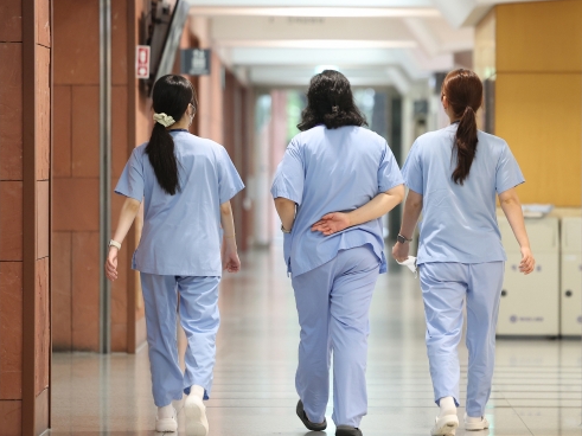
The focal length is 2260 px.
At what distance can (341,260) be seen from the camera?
928 centimetres

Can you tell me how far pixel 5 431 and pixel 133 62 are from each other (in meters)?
5.71

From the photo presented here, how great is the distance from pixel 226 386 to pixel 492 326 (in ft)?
9.30

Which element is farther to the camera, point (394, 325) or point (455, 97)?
point (394, 325)

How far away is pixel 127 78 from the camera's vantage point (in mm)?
14674

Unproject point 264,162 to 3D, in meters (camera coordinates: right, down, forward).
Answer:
(-0.55, -1.16, 47.54)

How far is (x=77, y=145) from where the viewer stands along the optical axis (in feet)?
47.6

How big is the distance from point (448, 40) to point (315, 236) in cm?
1639

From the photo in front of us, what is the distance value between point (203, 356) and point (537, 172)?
876 centimetres

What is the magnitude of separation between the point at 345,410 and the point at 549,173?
893 cm

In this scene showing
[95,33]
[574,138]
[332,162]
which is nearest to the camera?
[332,162]

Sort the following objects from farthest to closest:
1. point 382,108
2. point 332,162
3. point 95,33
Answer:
point 382,108, point 95,33, point 332,162

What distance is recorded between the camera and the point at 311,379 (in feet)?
31.0

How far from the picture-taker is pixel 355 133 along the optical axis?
9.49m

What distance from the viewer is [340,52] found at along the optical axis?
3340cm

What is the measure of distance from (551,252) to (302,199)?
292 inches

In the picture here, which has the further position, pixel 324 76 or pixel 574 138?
pixel 574 138

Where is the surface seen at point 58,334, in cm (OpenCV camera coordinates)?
(-150, 76, 1465)

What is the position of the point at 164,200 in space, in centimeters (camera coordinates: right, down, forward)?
(-54, -7, 968)

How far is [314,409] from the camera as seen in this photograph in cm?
961

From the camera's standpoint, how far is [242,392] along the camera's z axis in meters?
11.8

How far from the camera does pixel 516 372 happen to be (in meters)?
13.4

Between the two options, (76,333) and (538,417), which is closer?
(538,417)
